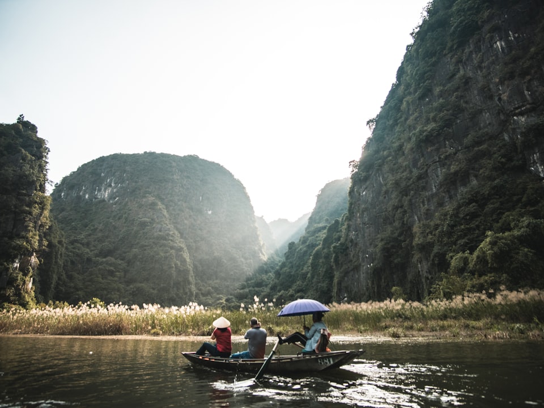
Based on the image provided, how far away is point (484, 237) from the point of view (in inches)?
1003

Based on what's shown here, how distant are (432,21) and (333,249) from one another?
121 feet

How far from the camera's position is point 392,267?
128ft

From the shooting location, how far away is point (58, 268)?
5842 cm

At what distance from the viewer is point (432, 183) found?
34707 millimetres

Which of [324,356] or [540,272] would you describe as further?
[540,272]

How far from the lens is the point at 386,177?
45417 mm

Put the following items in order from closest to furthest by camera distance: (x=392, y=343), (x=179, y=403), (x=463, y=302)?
(x=179, y=403)
(x=392, y=343)
(x=463, y=302)

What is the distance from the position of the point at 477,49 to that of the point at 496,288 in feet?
95.7

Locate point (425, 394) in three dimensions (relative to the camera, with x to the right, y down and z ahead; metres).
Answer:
(2.45, 3.04, 5.04)

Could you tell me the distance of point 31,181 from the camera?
47.9 metres

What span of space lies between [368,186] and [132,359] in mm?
44877

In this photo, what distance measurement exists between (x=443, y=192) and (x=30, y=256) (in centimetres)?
5272

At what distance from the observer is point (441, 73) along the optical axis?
40558 mm

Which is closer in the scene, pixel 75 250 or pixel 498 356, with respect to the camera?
pixel 498 356

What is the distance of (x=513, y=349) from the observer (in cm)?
817

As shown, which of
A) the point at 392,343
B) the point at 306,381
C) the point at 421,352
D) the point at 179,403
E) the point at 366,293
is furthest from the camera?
the point at 366,293

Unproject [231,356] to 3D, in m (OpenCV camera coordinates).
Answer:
(-1.08, 4.15, 8.76)

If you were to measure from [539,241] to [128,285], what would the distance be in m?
78.1

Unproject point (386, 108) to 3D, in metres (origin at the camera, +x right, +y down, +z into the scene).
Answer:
(19.17, -15.95, 52.98)

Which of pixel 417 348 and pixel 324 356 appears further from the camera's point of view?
pixel 417 348

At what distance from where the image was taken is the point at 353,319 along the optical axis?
17.8 meters

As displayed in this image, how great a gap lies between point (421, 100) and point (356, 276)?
2661 cm
